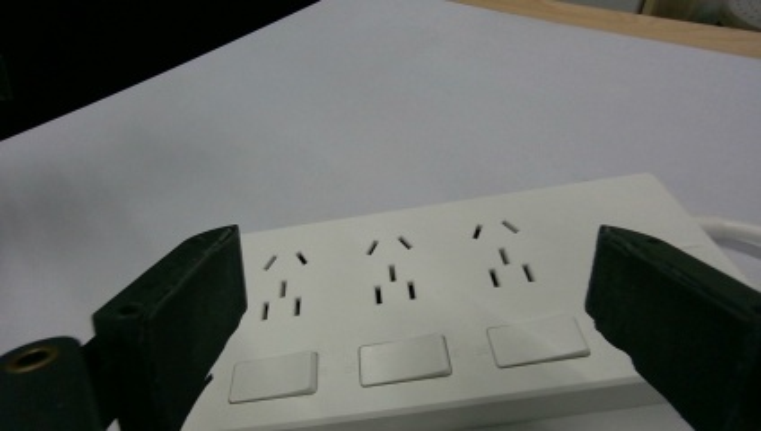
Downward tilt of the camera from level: 46°
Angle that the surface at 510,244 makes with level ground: 1°
